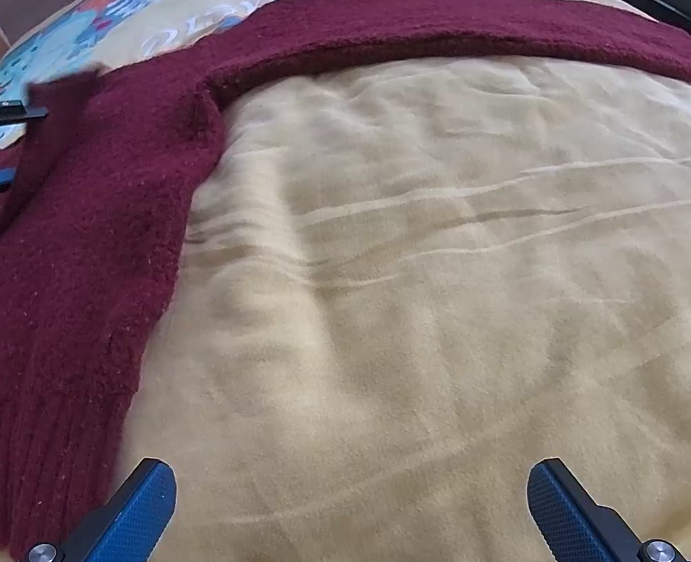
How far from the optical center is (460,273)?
16.0 centimetres

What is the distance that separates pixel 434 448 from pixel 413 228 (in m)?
0.091

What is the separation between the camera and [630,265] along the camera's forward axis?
0.474 feet

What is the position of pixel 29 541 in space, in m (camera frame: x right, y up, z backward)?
(-0.126, -0.095, -0.107)

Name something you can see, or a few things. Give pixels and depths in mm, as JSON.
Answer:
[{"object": "yellow bed", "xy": [466, 281], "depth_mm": 158}]

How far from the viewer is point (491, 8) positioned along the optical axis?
10.91 inches

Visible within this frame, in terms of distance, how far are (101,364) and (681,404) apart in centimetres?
22.3

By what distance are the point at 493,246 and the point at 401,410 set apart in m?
0.076

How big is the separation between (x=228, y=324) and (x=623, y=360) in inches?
5.98

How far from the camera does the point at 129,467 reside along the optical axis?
0.453ft

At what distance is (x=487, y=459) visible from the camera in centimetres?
12.0

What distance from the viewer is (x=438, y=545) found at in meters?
0.109

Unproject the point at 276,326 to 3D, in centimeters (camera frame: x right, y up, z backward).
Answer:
(-2.7, -1.7, -16.3)

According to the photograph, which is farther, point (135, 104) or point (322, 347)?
point (135, 104)

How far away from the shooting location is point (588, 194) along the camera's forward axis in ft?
0.555

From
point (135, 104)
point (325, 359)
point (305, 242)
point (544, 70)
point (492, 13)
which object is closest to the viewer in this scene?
point (325, 359)

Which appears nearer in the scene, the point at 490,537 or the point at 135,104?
the point at 490,537

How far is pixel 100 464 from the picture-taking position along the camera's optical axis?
0.427 ft
